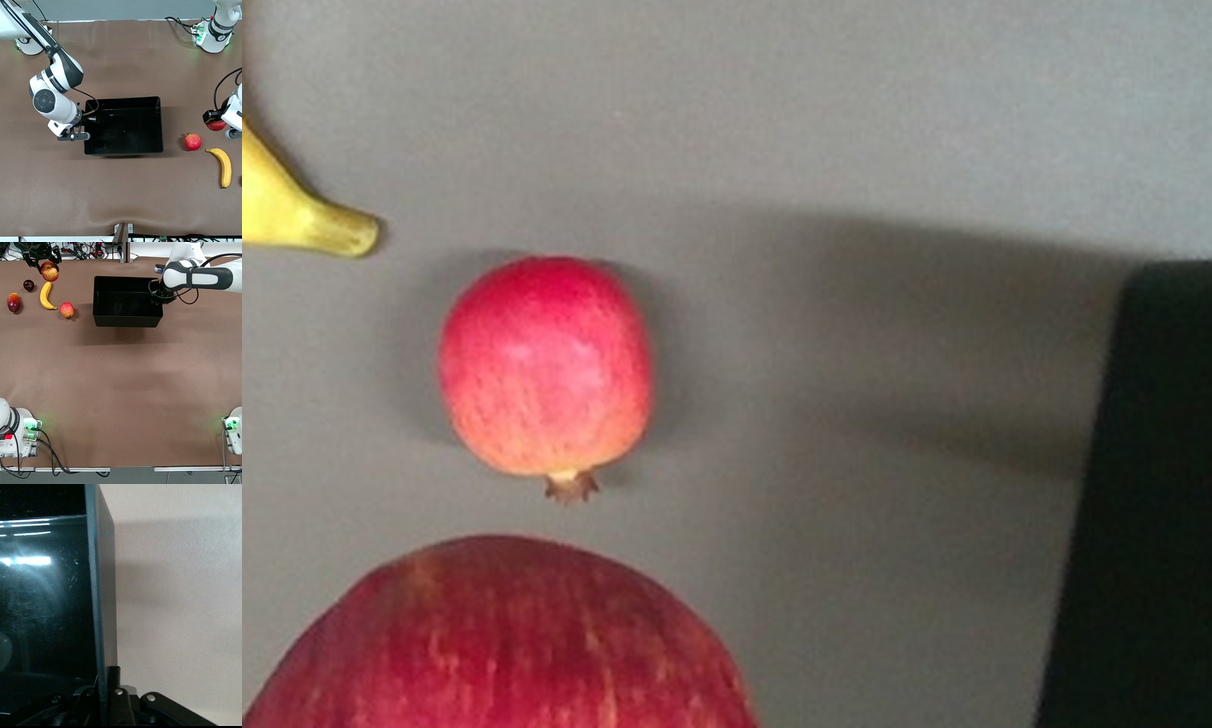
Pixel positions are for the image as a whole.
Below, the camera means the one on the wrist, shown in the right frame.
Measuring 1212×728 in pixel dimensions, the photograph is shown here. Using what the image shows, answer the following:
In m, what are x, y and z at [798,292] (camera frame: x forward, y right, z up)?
(0.468, 0.026, 0.027)

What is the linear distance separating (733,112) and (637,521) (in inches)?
6.41

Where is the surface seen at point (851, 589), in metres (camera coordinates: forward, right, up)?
(0.495, 0.049, -0.092)

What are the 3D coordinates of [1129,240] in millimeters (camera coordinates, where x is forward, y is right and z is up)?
(480, 152, 47)

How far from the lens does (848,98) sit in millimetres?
455

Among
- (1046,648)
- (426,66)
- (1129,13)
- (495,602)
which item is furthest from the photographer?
(1046,648)

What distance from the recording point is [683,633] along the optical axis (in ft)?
0.46

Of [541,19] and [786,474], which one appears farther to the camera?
[786,474]

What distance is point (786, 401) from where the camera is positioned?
47.6 cm

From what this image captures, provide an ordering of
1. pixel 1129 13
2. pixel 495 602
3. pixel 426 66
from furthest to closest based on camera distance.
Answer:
pixel 1129 13
pixel 426 66
pixel 495 602

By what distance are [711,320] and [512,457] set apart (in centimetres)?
10.3

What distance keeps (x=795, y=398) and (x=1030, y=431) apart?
95 mm

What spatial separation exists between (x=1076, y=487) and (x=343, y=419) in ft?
0.96

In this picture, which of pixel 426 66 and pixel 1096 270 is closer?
pixel 426 66

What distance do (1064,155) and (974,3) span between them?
0.07 meters

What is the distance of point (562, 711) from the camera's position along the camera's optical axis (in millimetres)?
121

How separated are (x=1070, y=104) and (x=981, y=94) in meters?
0.03

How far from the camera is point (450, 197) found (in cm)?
44.4

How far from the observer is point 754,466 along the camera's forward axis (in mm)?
479

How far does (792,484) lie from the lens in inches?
19.00

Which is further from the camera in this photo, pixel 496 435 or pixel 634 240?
pixel 634 240

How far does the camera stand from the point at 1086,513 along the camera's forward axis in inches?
18.83

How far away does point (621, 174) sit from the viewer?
45.1cm
